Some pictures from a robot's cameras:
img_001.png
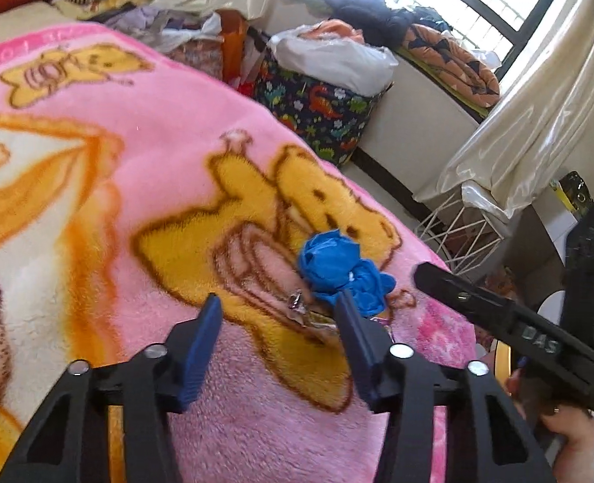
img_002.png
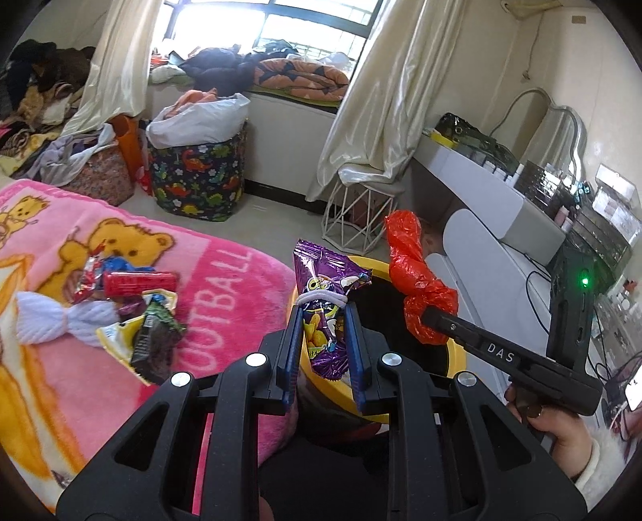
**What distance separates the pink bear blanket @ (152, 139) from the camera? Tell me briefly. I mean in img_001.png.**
Looks like 185 millimetres.

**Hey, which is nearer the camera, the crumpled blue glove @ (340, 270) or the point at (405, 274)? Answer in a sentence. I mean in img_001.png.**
The closer one is the crumpled blue glove @ (340, 270).

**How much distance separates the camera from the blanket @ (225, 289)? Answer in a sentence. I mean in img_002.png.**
Its depth is about 302 millimetres.

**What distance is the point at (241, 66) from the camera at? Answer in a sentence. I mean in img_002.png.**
The camera is 1011 millimetres from the point at (241, 66).

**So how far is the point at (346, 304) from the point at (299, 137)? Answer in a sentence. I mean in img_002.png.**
That's roughly 1384 millimetres.

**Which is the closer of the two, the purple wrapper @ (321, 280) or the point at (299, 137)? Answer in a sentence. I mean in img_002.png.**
It's the purple wrapper @ (321, 280).

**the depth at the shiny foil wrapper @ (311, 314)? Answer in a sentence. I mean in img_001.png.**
Its depth is about 172 millimetres.

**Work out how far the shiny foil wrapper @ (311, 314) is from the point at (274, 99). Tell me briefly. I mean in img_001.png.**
Just about 1006 millimetres.

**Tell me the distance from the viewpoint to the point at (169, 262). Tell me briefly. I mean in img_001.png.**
138 millimetres.

